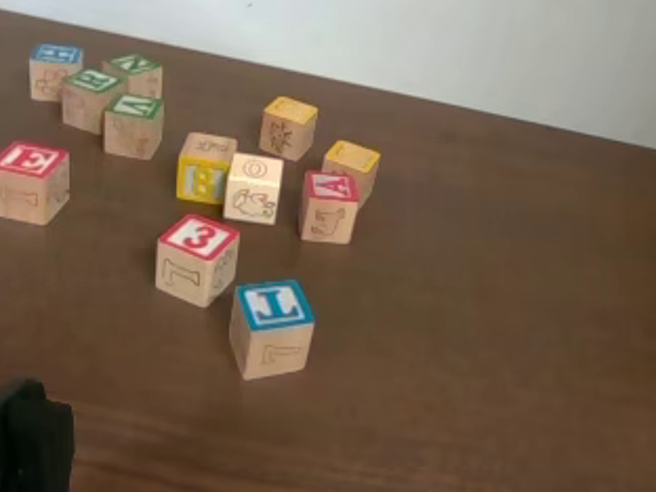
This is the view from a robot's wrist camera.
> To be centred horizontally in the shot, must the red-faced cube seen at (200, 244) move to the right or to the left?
right
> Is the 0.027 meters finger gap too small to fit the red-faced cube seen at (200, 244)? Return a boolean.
true
